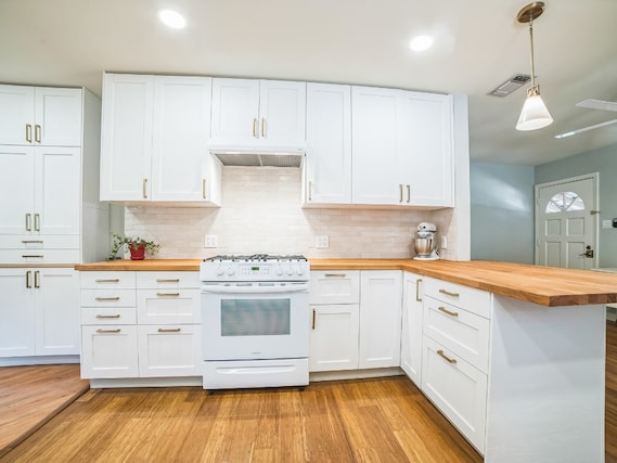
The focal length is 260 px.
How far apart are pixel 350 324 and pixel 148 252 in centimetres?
194

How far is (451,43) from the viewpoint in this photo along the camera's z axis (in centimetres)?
173

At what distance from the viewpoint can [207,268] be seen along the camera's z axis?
6.15ft

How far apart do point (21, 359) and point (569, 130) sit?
6.27 metres

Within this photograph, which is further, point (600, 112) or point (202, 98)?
point (600, 112)

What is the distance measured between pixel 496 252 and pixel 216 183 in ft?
16.1

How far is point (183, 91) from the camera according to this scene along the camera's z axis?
2152mm

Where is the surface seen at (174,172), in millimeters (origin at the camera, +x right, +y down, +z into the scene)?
(-1098, -478, 2157)

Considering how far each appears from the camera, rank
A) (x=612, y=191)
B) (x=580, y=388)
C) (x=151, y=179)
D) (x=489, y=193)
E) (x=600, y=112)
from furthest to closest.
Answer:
(x=489, y=193), (x=612, y=191), (x=600, y=112), (x=151, y=179), (x=580, y=388)

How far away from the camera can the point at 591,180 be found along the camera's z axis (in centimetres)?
382

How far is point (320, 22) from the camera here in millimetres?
1587

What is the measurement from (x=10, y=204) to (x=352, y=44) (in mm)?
3041

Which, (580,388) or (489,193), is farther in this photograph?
(489,193)

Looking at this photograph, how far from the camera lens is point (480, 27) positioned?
160 centimetres

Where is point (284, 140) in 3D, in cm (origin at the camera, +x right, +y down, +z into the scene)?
(-20, -75, 217)

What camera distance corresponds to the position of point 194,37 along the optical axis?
1735 millimetres

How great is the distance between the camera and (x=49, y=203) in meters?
2.27

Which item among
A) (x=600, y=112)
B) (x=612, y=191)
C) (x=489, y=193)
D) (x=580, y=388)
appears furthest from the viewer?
(x=489, y=193)

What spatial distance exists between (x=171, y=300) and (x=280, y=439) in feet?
3.79

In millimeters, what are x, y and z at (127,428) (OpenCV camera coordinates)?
(-1071, 1169, 1566)

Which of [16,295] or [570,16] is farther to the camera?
[16,295]

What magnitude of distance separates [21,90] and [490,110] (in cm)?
433

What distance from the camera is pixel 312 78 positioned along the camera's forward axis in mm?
2186
